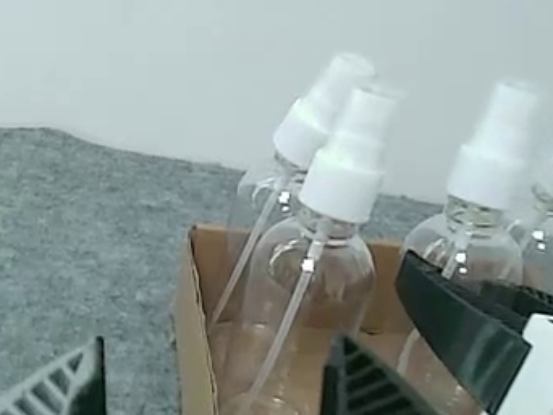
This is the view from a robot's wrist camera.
Is the bottles seen at column 316, row 283 farther from the camera than the spot at pixel column 170, row 341, or is it the other way around? Answer in JSON. -> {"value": "spot at pixel column 170, row 341"}
Say the depth of the spot at pixel column 149, row 389. Answer in inches. No need to be exact. Answer in JSON. -> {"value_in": 12}
Which of the spot at pixel column 212, row 50 and the spot at pixel column 455, row 294 is at the front, depth-wise? Answer in JSON. -> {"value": "spot at pixel column 455, row 294"}
In this picture, how far from the camera is the spot at pixel column 508, row 205, in inches? No need to be exact. Answer in JSON. -> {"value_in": 11}
